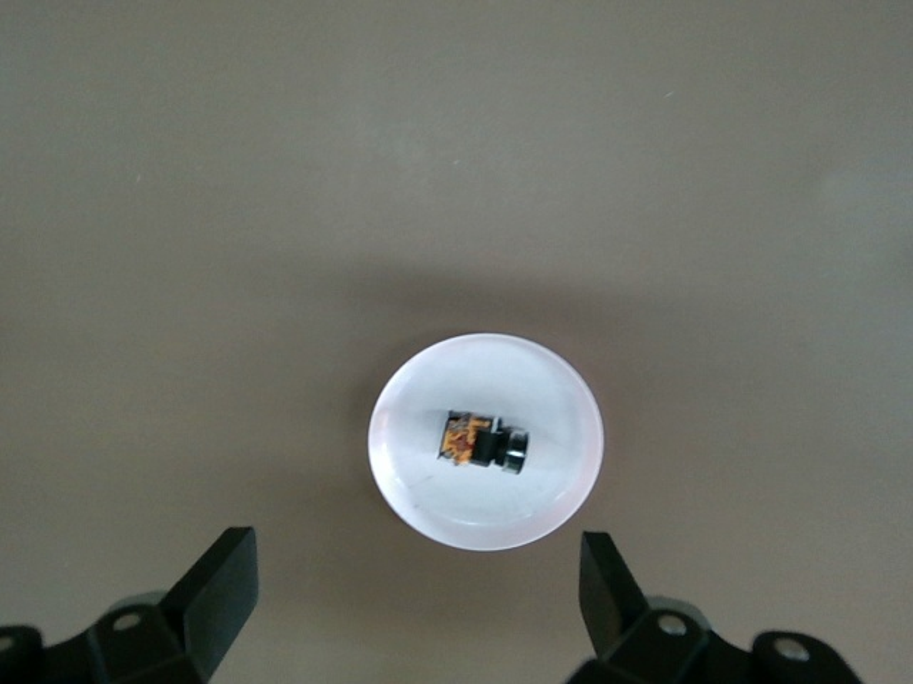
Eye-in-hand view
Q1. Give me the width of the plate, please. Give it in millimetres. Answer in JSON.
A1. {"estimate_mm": 187}

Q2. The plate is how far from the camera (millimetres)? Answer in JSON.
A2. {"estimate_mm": 467}

